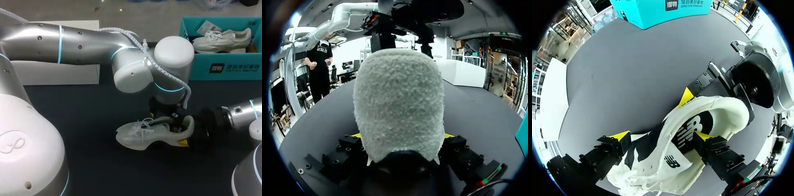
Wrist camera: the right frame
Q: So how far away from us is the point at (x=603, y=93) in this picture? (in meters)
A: 0.188 m
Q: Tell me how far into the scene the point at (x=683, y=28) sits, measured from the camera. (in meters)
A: 0.211 m
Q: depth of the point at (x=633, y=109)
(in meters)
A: 0.179 m
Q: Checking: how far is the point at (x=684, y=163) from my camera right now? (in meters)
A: 0.079 m
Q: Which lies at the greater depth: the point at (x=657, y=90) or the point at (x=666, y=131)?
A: the point at (x=657, y=90)
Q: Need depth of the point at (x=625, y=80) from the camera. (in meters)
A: 0.189 m
